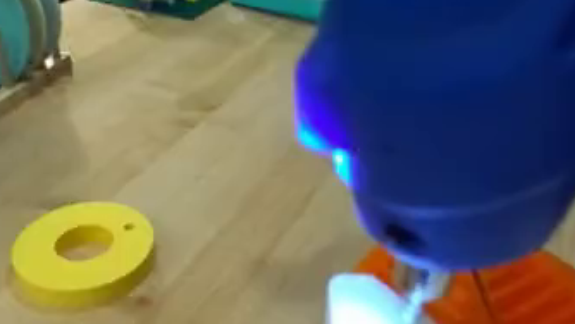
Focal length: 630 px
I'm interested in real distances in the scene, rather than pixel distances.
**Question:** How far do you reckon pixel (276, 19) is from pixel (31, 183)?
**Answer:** 16.2 inches.

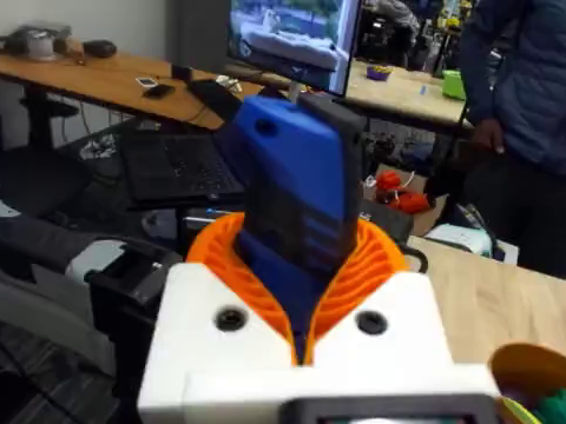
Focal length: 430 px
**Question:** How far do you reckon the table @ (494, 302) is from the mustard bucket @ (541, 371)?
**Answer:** 9.2 inches.

